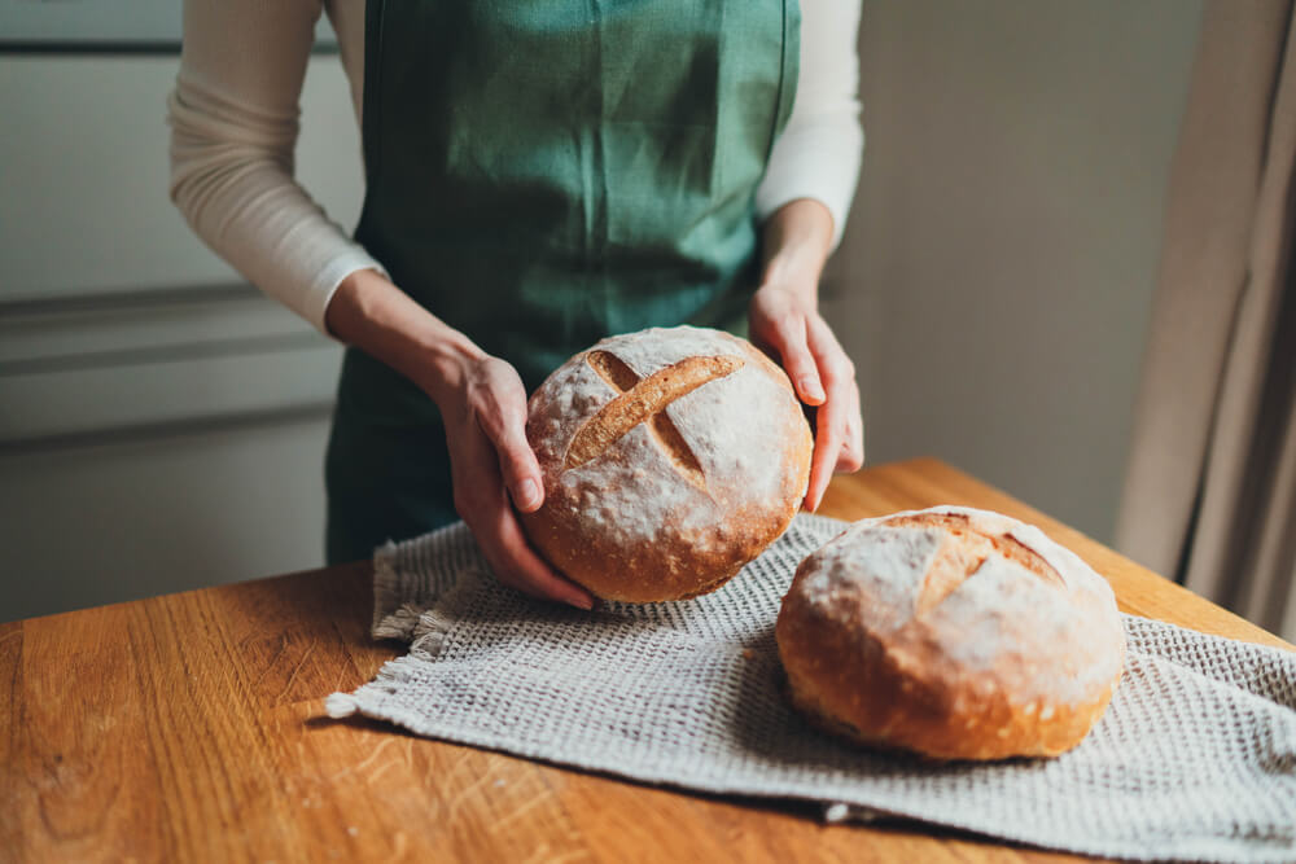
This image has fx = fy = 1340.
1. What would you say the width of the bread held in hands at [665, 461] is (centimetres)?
20.0
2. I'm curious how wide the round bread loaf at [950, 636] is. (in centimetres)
20.5
